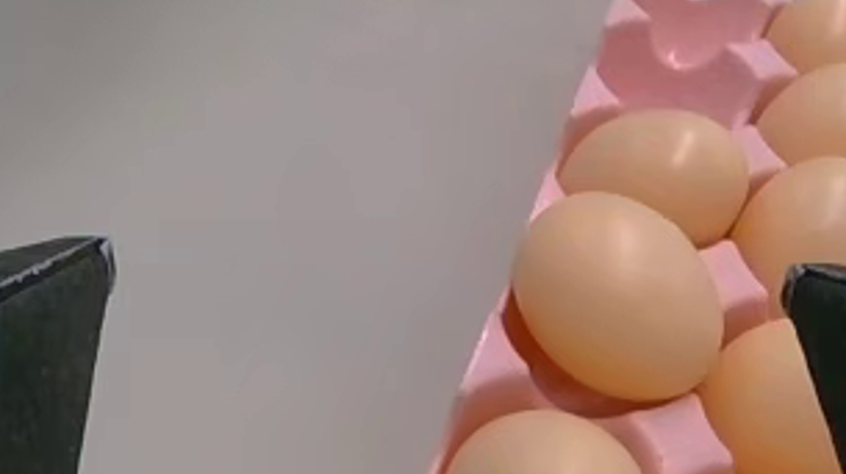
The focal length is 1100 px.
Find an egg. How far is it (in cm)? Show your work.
Pixel: (614, 295)
Edges: (527, 237), (711, 360)
Apparent size = √((711 − 527)² + (360 − 237)²) = 221 px
Real size ≈ 4.7 cm
Depth = focal length × real size ÷ apparent size = 1100 × 4.7 ÷ 221 = 23.4 cm
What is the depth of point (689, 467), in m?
0.223
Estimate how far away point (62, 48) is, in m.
0.302
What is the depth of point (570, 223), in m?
0.241
